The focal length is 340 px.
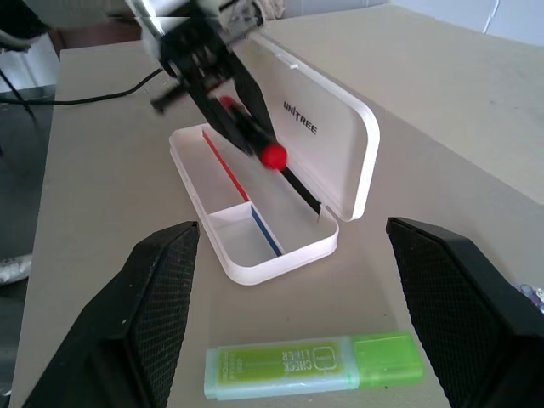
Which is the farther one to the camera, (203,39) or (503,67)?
(503,67)

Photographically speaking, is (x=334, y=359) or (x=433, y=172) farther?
(x=433, y=172)

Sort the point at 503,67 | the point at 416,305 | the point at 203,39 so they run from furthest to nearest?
the point at 503,67 > the point at 203,39 > the point at 416,305

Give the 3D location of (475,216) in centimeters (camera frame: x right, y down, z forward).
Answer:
(16.7, 1.0, 26.6)

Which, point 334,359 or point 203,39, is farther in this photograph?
point 203,39

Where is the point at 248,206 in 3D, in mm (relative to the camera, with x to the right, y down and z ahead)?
(-15, 2, 259)

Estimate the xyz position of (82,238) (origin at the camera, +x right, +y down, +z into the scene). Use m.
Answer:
(-0.142, 0.027, 0.256)

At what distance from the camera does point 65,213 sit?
0.276m

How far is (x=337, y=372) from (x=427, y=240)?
0.122 m

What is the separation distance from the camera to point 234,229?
0.259 m

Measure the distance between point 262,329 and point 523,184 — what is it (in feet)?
0.874

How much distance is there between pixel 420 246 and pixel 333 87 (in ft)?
0.494

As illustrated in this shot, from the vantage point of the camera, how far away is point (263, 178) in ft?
0.985

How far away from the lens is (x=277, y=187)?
0.291 meters

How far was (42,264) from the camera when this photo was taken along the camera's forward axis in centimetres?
23.8

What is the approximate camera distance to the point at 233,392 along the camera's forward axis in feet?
0.546

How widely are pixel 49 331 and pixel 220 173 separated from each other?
17.4cm

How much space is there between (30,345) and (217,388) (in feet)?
0.391

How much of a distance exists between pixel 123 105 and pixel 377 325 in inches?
14.87

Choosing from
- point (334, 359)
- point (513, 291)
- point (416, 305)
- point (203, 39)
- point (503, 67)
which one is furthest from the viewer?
point (503, 67)

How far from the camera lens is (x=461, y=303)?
6.6cm

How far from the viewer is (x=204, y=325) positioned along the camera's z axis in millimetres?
201

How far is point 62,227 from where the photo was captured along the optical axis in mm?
265
